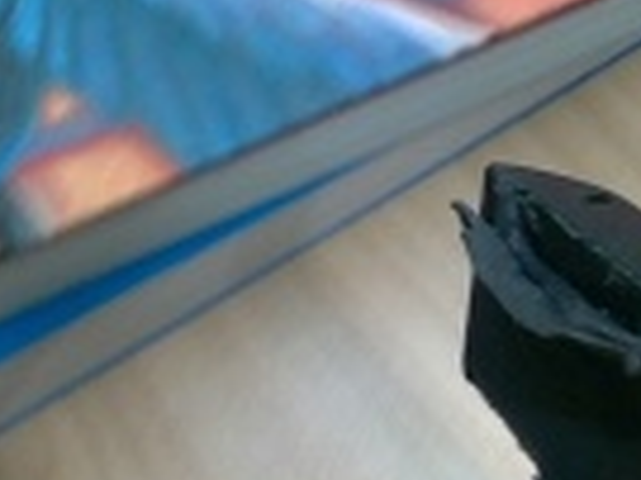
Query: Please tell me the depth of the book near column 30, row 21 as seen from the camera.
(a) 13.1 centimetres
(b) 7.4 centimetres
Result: (a) 13.1 centimetres
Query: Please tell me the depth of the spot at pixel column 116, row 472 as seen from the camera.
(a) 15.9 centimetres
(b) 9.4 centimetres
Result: (a) 15.9 centimetres
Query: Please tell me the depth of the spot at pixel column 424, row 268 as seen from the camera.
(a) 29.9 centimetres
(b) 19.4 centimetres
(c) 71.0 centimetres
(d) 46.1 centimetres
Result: (b) 19.4 centimetres
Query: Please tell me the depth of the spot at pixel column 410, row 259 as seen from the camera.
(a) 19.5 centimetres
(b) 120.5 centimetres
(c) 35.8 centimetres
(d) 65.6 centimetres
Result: (a) 19.5 centimetres
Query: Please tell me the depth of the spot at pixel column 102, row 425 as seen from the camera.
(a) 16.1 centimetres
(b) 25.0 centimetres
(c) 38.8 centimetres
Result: (a) 16.1 centimetres
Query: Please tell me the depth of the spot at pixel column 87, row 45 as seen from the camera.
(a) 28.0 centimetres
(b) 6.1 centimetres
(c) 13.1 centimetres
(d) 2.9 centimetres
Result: (c) 13.1 centimetres
